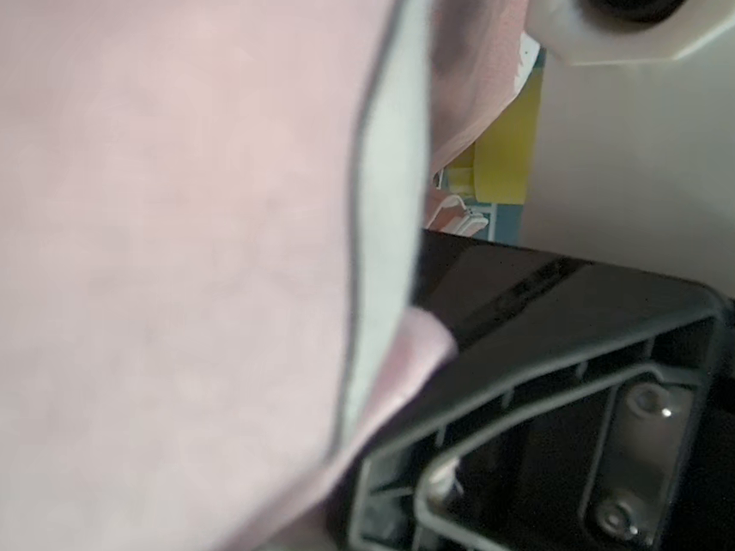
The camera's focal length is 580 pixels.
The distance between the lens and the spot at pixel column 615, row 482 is 0.118 m.
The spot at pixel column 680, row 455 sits 0.117 m from the camera.
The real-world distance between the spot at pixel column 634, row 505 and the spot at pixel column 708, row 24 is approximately 0.076 m.
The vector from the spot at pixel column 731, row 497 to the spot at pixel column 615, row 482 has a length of 0.023 m.
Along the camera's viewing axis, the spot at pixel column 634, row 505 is 0.117 m out.
